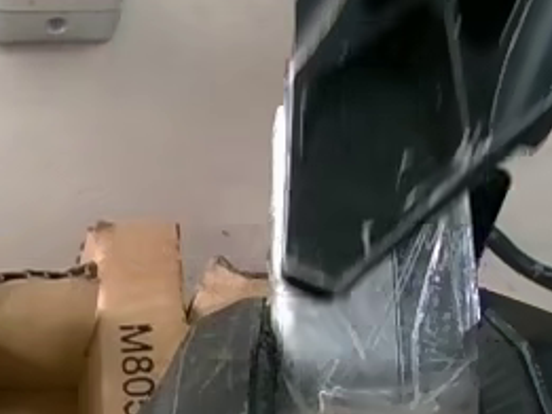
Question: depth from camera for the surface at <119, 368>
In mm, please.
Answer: 153

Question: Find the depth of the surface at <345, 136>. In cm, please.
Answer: 7.8

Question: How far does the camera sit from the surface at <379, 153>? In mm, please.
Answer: 79

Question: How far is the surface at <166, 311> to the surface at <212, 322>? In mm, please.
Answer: 77

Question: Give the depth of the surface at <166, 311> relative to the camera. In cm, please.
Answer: 16.1

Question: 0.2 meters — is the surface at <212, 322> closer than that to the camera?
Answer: Yep

